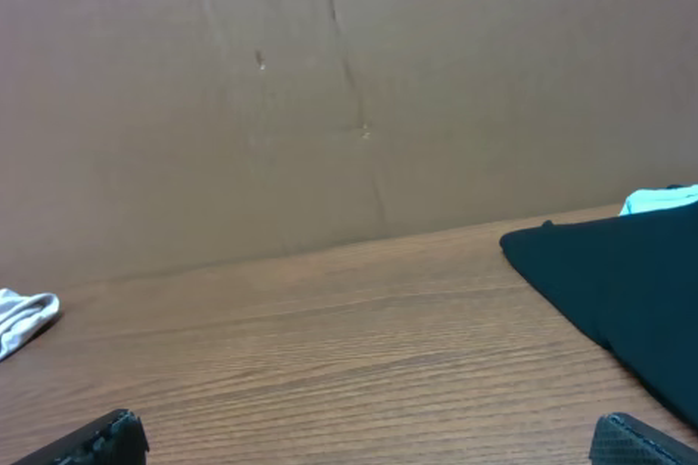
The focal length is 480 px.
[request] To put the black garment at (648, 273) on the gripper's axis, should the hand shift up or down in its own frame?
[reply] Down.
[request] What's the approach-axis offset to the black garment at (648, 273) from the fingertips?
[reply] About 30.0 centimeters.
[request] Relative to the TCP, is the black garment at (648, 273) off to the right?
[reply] Yes.
